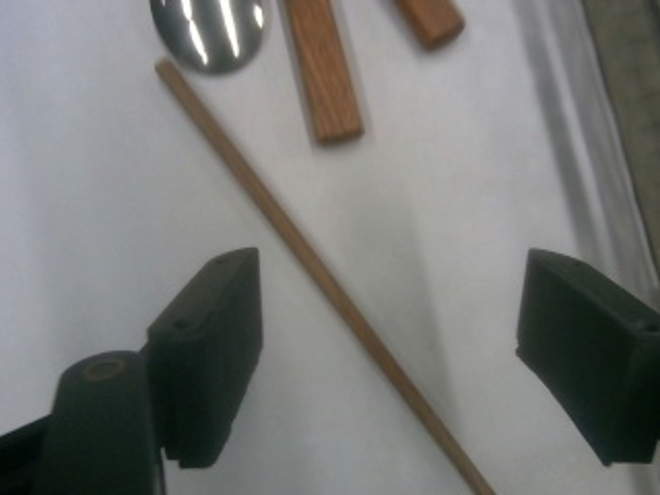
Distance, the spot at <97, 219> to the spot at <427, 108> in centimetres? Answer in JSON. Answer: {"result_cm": 12.1}
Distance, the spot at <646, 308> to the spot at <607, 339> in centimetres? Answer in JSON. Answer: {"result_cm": 0.9}
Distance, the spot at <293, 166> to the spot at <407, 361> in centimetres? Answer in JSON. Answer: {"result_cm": 7.8}
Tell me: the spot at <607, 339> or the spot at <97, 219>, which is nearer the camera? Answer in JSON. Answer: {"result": "spot at <607, 339>"}
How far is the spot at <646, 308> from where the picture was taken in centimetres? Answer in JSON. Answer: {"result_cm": 7.1}
